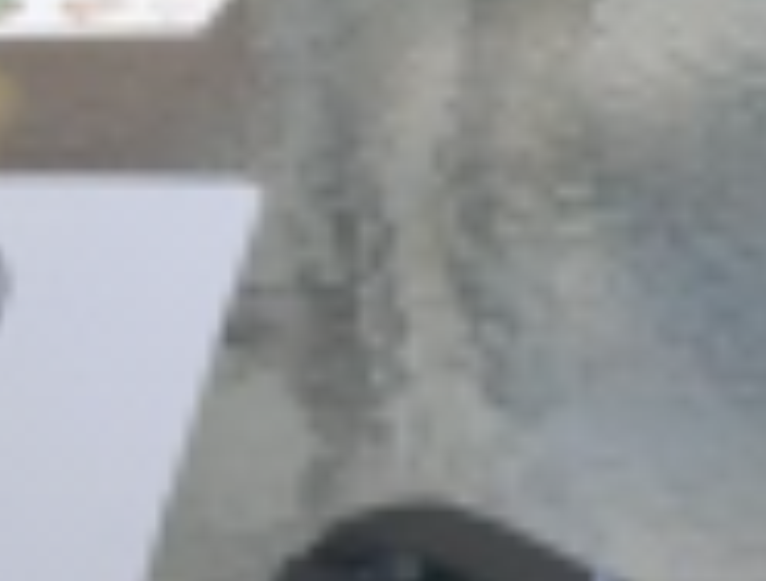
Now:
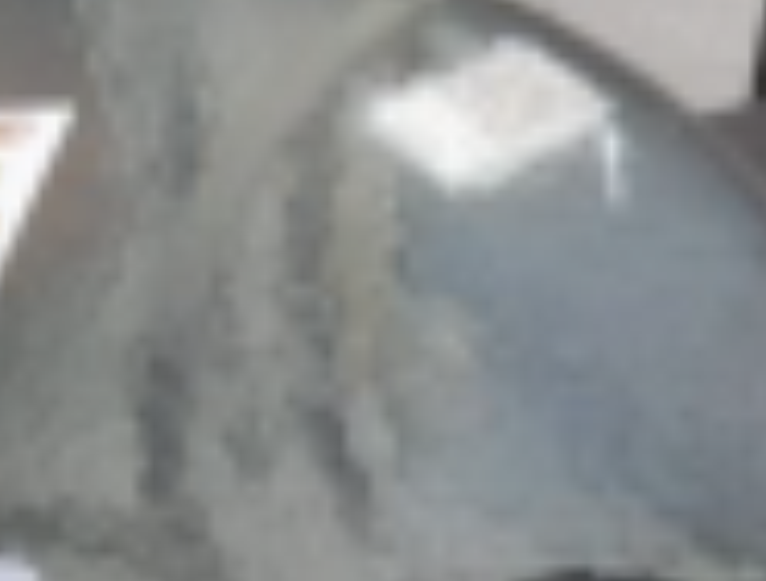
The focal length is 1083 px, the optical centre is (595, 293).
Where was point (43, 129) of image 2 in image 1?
out of view
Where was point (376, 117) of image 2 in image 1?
out of view
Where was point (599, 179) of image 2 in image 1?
out of view
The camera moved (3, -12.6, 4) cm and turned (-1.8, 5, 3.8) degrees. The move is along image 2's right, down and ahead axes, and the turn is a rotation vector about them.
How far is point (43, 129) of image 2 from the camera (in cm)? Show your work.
Match in image 1: out of view, so can't triangulate
Estimated depth ≈ 47.4 cm
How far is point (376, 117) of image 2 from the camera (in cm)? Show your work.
Match in image 1: out of view, so can't triangulate
Estimated depth ≈ 49.8 cm
